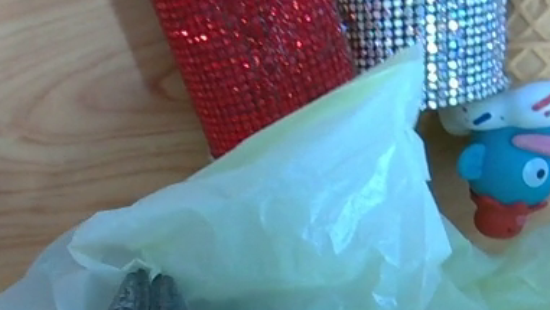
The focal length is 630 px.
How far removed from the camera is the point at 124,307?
114mm

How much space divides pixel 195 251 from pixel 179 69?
46mm

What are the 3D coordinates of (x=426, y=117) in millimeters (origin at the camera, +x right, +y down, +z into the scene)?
(44, -11, 202)

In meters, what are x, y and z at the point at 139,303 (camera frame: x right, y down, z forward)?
(-0.026, 0.029, 0.116)

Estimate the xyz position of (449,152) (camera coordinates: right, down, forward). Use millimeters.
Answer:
(53, 0, 208)

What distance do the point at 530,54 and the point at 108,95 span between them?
0.354ft

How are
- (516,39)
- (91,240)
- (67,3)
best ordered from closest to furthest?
(91,240), (67,3), (516,39)

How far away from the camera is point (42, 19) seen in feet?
0.496

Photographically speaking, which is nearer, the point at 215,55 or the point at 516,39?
the point at 215,55

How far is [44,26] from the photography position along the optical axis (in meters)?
0.152

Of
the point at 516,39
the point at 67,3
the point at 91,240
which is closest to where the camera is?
the point at 91,240

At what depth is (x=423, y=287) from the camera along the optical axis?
168mm

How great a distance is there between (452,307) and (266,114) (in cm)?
8.4

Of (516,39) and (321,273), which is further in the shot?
(516,39)

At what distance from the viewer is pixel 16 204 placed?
156 millimetres

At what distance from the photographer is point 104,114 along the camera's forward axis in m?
0.162

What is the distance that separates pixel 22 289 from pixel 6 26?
0.213 feet

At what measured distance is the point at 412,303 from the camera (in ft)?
0.546

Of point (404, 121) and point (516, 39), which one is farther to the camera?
point (516, 39)

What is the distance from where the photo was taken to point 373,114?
142 mm

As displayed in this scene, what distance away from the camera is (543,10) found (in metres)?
0.178

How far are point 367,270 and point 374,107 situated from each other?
41 millimetres

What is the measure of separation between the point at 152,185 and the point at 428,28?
3.11 inches
